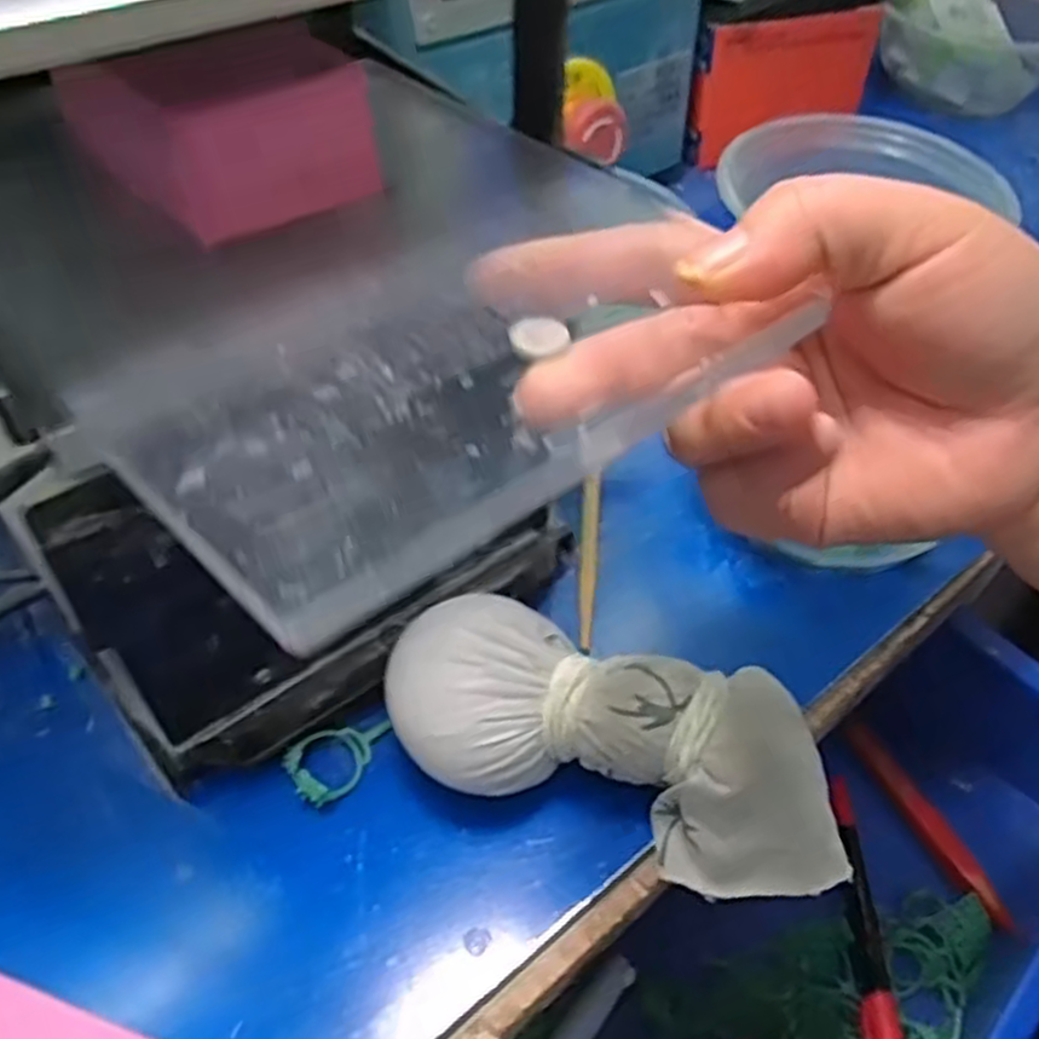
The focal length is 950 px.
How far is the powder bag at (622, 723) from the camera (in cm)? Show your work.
Opposite edges: (384, 676), (851, 870)
Real size ≈ 15.2 cm
Size in pixels = √((851 − 384)² + (870 − 676)²) = 506 px
Depth = focal length × real size ÷ size in pixels = 950 × 15.2 ÷ 506 = 28.5 cm
